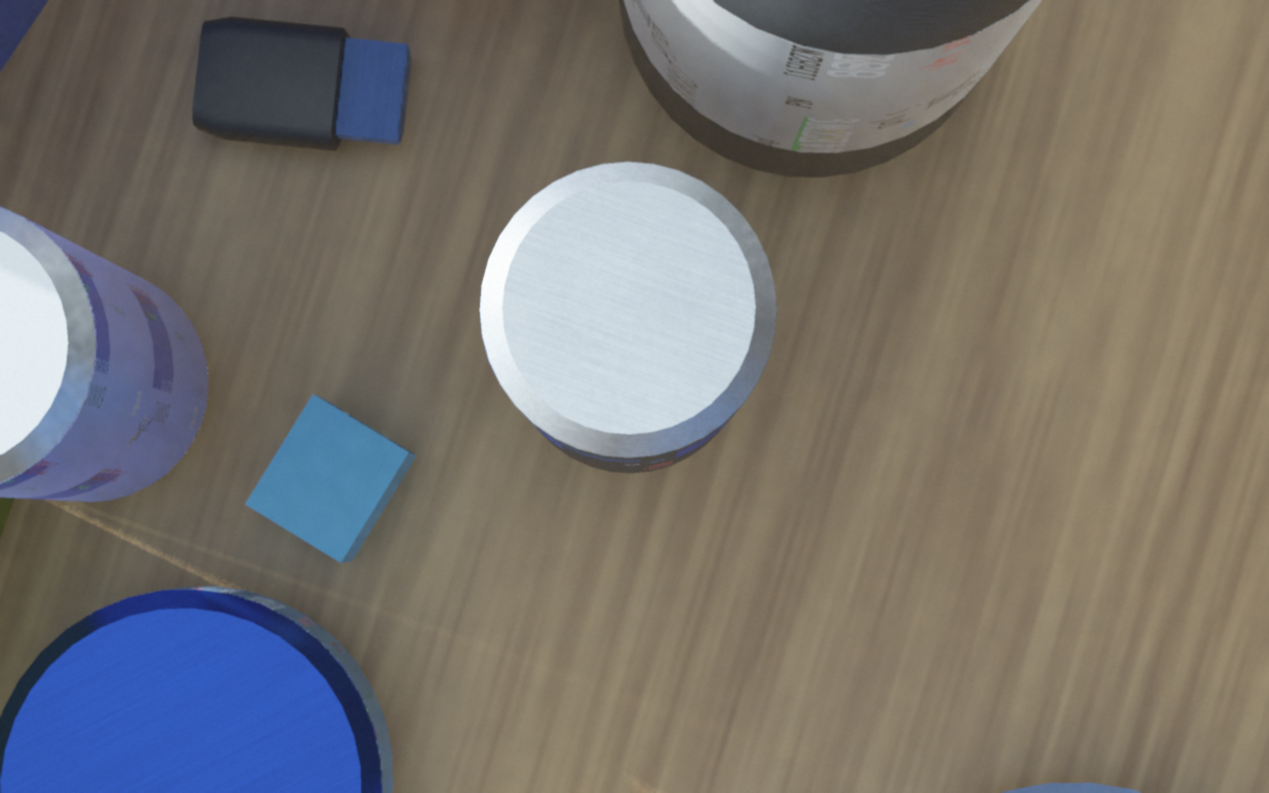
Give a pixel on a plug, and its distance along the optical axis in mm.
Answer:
(298, 84), 586 mm

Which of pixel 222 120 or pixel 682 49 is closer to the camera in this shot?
pixel 682 49

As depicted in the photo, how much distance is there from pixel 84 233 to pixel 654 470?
14.1 cm

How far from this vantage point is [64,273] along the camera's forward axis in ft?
1.535

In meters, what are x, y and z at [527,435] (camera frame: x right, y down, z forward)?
(-0.024, 0.009, 0.598)

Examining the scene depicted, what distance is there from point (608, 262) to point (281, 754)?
0.507 ft

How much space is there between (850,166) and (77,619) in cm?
20.3

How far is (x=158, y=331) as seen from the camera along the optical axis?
1.762 feet

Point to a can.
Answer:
(629,314)

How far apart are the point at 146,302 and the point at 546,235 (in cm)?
11.1

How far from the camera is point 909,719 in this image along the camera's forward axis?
0.595 m

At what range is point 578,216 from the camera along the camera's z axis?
466 mm

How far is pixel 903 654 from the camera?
1.954 ft

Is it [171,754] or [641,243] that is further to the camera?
[171,754]

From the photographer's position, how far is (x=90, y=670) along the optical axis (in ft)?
1.838

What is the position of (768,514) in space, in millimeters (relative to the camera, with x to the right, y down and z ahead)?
(31, 27, 597)

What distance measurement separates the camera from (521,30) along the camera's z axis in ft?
1.978

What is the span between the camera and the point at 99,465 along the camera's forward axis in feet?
1.700
